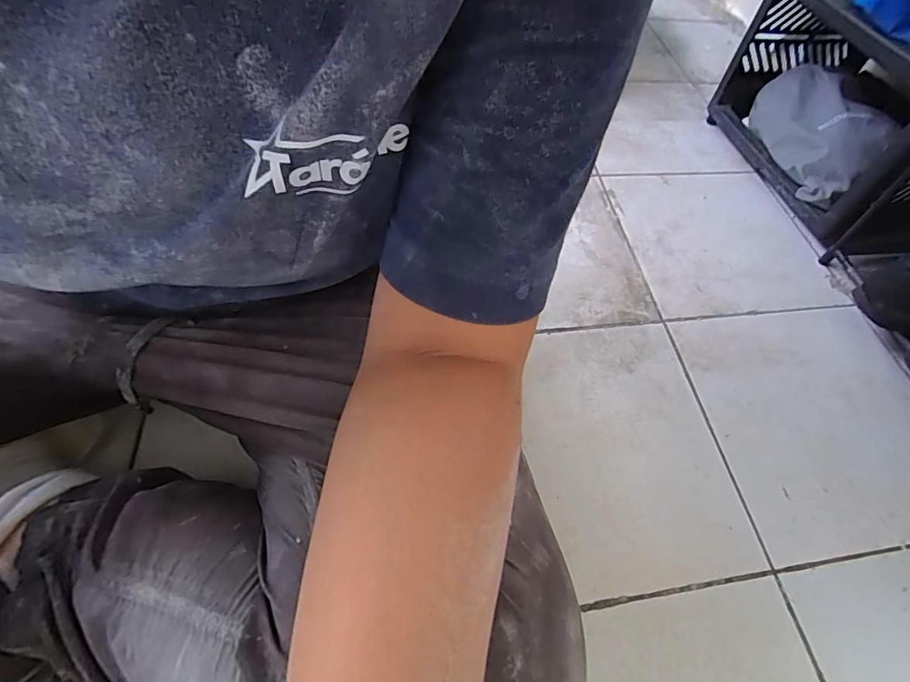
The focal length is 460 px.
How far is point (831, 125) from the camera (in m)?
0.695
